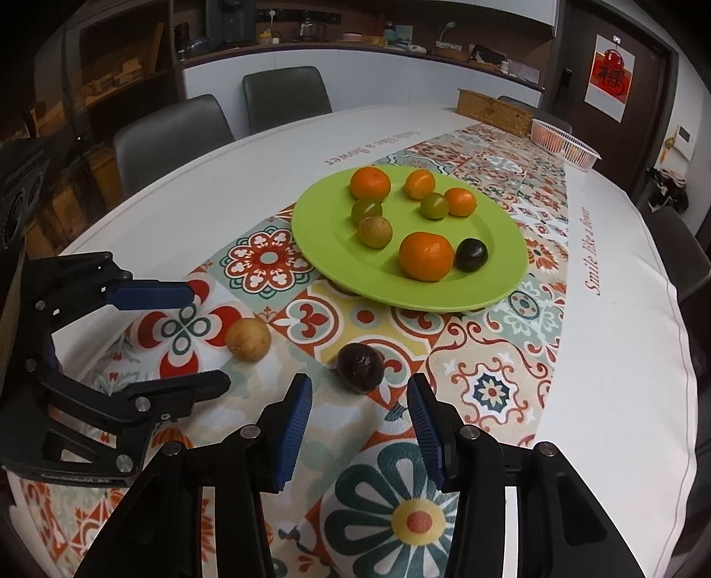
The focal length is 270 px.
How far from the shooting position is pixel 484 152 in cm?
45.6

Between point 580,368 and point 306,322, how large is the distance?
0.723 ft

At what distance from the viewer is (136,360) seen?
0.15 metres

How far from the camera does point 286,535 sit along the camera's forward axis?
0.328 ft

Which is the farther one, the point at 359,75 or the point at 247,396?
the point at 359,75

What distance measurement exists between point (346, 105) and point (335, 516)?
1566 millimetres

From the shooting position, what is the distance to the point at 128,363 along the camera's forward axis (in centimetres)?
15.1

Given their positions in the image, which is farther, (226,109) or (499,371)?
(226,109)

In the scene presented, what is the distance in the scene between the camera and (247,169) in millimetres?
347

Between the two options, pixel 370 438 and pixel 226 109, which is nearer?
pixel 370 438

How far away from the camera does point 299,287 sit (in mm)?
203

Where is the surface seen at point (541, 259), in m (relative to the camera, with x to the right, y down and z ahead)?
(0.193, -0.050, 0.244)

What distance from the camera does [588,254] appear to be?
0.874ft

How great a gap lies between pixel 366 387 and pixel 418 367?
0.04 meters

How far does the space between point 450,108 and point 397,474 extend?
3.717 feet

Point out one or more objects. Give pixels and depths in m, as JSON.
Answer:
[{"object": "small dark fruit", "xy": [472, 254], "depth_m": 0.200}, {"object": "dark purple fruit", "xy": [360, 366], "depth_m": 0.143}]

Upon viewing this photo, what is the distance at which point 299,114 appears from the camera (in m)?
0.88

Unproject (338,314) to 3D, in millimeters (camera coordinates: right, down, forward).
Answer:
(-15, 6, 190)
